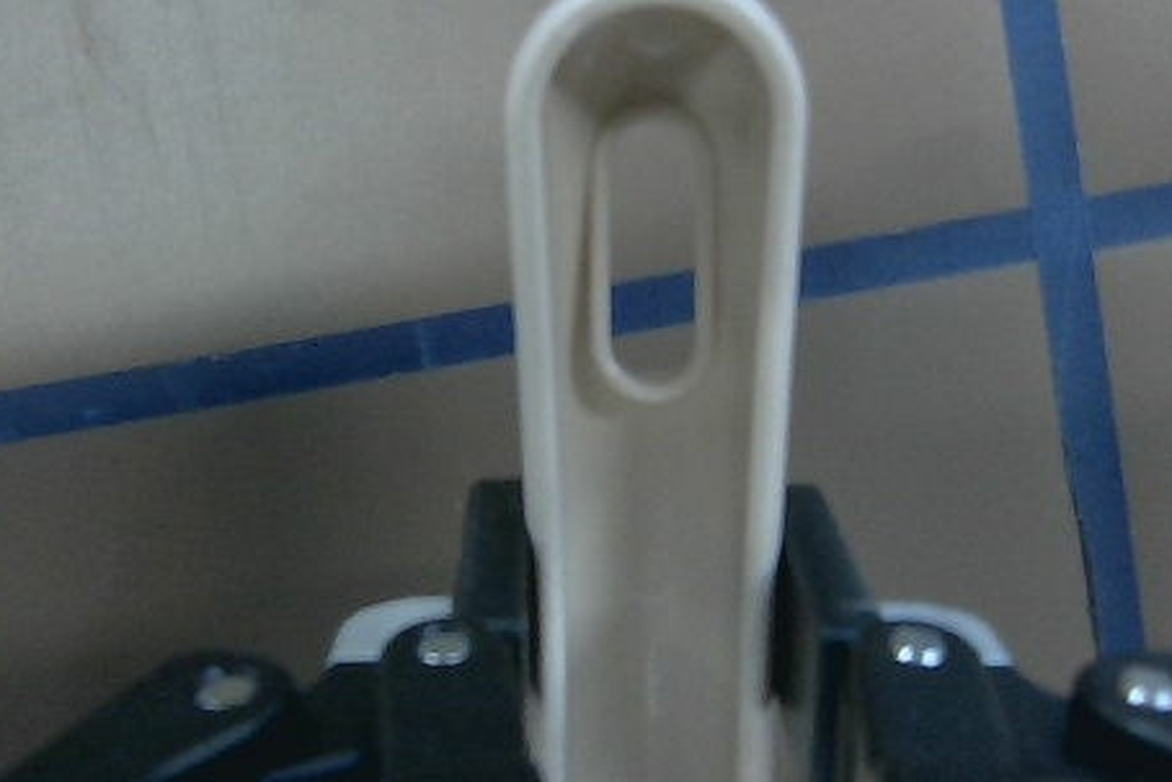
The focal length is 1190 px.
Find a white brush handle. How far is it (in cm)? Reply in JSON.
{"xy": [656, 478], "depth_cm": 16.2}
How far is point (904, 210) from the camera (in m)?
0.219
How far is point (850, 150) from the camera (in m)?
0.219
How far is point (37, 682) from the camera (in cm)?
23.2
